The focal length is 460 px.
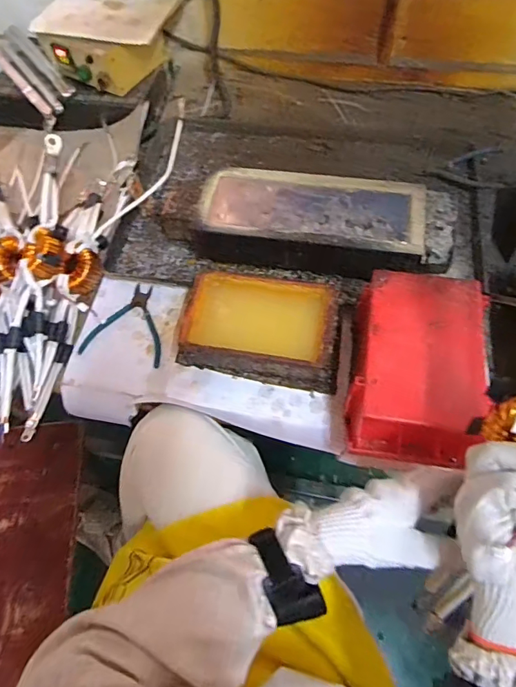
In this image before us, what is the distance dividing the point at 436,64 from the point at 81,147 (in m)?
0.771

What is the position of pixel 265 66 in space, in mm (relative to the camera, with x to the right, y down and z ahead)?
(16, -608, 1013)

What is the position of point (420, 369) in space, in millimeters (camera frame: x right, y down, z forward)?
(188, 30, 535)

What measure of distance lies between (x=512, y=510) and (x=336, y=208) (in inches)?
19.79

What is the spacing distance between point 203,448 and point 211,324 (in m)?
0.190

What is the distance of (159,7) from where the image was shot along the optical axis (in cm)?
93.7

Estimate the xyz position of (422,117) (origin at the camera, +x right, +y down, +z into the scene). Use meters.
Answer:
(0.344, -0.472, 0.963)

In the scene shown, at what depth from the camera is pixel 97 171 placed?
940 mm

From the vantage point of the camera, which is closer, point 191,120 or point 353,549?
point 353,549

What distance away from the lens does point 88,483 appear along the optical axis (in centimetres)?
95.2

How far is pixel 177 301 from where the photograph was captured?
725 mm

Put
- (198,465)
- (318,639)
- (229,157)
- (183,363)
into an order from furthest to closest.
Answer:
(229,157), (183,363), (198,465), (318,639)

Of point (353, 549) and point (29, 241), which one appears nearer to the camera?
point (353, 549)

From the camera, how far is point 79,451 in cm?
74.0

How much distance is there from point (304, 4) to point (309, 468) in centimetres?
118.5

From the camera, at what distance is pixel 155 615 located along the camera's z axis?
13.92 inches

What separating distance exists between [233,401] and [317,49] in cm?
81.8

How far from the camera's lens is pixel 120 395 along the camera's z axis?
668 millimetres

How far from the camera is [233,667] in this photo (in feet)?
1.163

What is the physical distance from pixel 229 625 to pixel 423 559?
168 mm

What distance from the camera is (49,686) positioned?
0.303 metres

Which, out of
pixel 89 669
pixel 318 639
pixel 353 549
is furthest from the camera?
pixel 318 639
